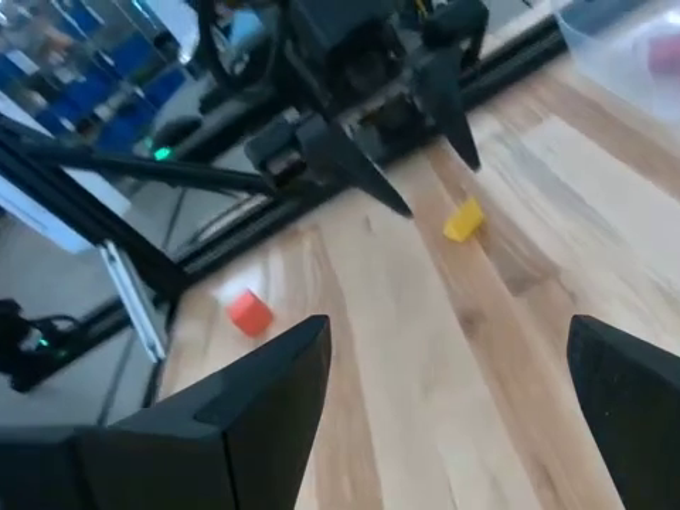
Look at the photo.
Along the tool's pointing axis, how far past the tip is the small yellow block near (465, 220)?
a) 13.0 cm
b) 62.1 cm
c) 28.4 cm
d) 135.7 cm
c
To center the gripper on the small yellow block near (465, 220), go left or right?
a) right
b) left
a
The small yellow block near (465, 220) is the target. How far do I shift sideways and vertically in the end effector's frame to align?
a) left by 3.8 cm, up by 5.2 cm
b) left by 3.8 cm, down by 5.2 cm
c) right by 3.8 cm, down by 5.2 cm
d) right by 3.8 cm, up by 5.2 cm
c
